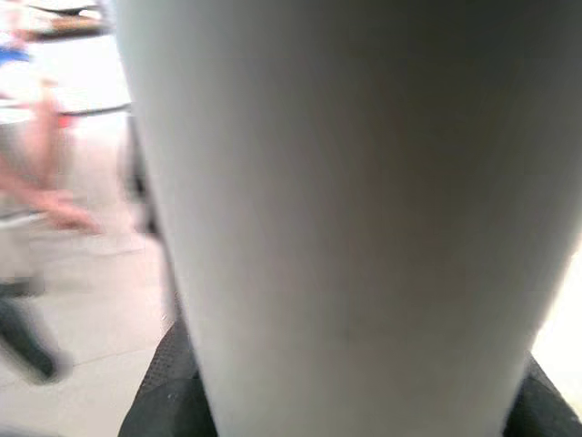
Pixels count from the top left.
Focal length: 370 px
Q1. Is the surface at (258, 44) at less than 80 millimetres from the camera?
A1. yes

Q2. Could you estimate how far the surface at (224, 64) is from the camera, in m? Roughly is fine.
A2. 0.04 metres or so.

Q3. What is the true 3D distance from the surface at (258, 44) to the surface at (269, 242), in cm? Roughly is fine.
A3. Estimated: 2 centimetres.

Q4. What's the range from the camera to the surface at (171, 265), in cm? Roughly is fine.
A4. Looks like 6 centimetres.

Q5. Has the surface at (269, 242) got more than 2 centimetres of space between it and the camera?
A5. yes

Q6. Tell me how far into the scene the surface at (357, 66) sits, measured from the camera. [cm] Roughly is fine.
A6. The camera is 4 centimetres from the surface at (357, 66).

